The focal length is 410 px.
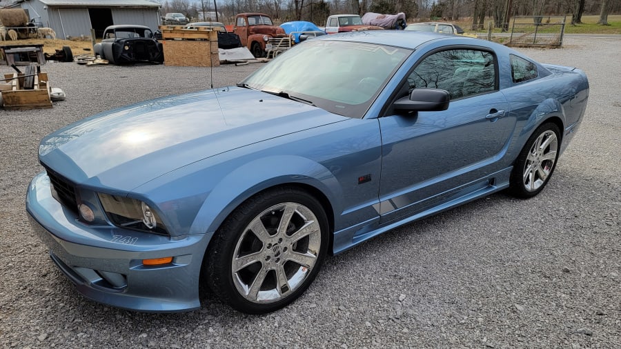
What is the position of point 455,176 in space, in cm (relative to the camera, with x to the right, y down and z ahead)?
(110, 1, 310)

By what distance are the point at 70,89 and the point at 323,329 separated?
397 inches

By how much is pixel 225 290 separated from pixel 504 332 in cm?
150

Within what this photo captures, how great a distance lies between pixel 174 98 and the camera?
10.5ft

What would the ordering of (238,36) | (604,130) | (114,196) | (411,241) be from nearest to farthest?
(114,196) < (411,241) < (604,130) < (238,36)

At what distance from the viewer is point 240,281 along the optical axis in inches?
85.3

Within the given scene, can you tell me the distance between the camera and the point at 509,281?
263cm

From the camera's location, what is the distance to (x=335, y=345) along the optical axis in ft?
6.82

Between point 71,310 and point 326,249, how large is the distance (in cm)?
147

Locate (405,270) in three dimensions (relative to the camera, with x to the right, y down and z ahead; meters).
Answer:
(0.64, 0.64, 2.73)

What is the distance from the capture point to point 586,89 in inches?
162

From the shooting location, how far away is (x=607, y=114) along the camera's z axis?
7.29 metres

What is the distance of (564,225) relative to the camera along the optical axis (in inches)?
132

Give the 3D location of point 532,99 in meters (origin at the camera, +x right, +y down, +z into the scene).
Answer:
(1.90, -0.64, 3.50)

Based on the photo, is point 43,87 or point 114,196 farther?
point 43,87

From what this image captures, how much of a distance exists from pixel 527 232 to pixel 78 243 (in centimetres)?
314

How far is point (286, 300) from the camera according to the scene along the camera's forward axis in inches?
92.0

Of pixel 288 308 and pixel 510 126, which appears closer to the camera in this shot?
pixel 288 308

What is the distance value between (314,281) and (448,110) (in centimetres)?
152

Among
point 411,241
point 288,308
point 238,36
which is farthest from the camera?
point 238,36

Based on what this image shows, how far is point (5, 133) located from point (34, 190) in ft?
14.1

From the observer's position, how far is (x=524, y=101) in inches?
135

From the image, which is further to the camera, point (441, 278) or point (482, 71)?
point (482, 71)
